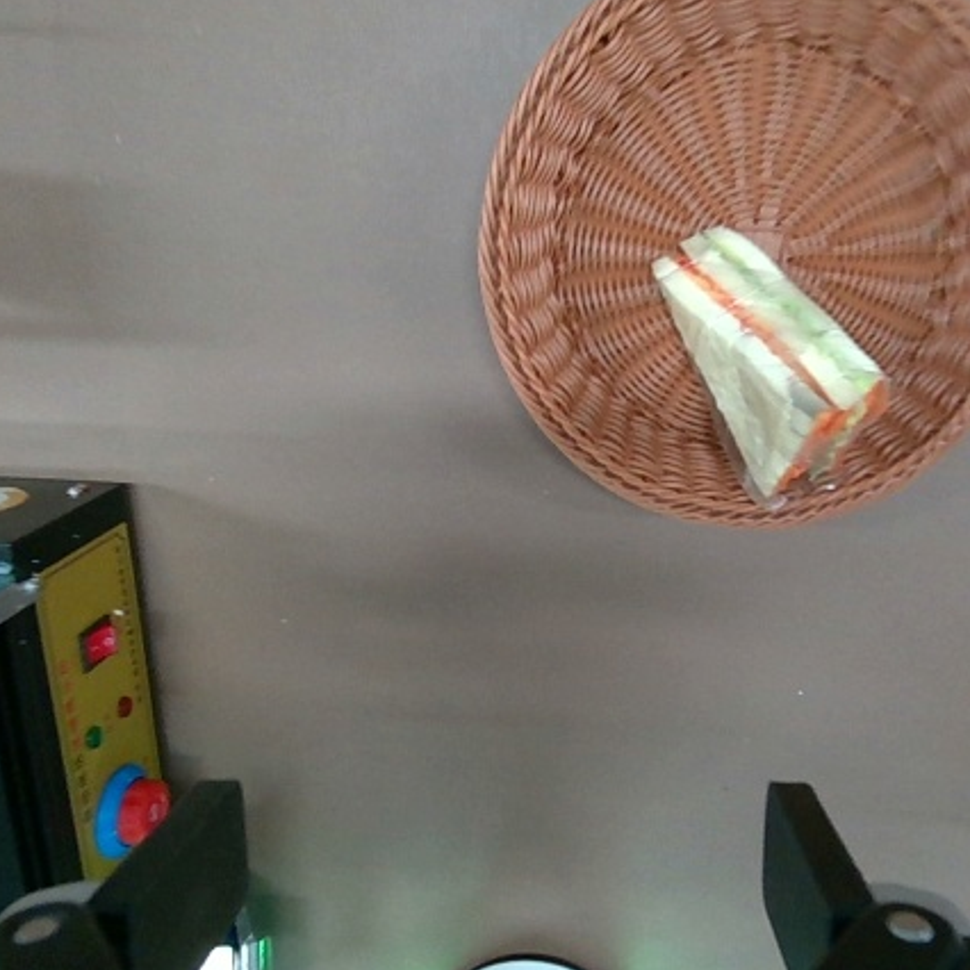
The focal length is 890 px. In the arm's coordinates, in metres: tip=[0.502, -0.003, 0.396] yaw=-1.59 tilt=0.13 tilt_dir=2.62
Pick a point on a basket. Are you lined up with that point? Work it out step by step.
Basket: at (595, 160)
Where the gripper would land: (592, 432)
Gap right in the picture ≈ 0.001 m
Gap up in the picture ≈ 0.146 m
Picture right, in the arm's axes = (cos(yaw), sin(yaw)) = (cos(-1.59), sin(-1.59)) = (-0.019, -1.000)
Picture up, in the arm's axes = (-sin(yaw), cos(yaw)) = (1.000, -0.019)
Move = gap right · picture right + gap up · picture up = 0.001 · (-0.019, -1.000) + 0.146 · (1.000, -0.019) = (0.146, -0.004) m
New position = tip + move = (0.502, -0.003) + (0.146, -0.004) = (0.648, -0.007) m
Length of the move = √(0.146² + (-0.004)²) = 0.146 m
Lined up (within 0.02 m)? 0.146 ≥ 0.02, so no
